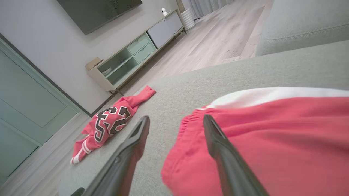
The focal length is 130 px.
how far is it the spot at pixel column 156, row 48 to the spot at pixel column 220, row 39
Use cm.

111.7 centimeters

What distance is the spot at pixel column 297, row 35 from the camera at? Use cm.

32.9 centimeters

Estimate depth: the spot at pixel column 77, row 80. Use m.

1.814 meters

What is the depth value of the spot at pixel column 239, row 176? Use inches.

2.3 inches

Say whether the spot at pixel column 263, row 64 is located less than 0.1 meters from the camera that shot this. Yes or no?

No

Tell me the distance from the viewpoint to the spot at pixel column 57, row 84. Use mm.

1656 millimeters

